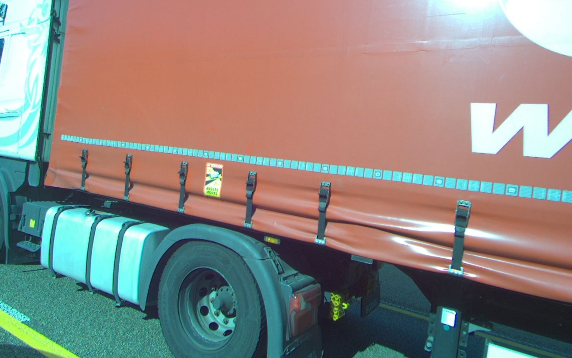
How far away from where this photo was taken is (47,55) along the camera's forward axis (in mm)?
3963

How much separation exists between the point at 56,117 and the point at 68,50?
799 millimetres

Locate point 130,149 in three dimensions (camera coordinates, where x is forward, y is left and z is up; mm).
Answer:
(3087, 1334, 244)

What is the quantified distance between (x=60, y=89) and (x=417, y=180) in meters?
4.15

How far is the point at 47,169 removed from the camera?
153 inches

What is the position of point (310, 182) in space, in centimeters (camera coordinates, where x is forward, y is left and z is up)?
(276, -19, -2)

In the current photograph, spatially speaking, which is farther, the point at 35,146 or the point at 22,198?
the point at 22,198

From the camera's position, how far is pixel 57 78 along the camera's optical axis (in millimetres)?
4155

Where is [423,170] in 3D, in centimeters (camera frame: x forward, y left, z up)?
(239, -89, 5)

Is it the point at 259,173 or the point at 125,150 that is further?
the point at 125,150

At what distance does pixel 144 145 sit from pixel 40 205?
7.48 ft

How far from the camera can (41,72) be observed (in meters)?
4.02

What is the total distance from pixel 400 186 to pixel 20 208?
4223 mm

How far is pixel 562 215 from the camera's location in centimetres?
206

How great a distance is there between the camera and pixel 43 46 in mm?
4098

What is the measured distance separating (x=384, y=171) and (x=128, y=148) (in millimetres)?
2195

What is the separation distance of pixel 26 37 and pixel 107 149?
6.99 feet

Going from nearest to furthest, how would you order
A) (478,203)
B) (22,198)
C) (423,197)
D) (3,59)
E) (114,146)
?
(478,203)
(423,197)
(114,146)
(22,198)
(3,59)

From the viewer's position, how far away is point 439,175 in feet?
7.66

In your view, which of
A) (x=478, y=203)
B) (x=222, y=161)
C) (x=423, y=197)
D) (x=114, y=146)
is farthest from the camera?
(x=114, y=146)

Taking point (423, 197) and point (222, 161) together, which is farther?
point (222, 161)

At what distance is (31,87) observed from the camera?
13.4 ft

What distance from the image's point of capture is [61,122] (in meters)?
4.31
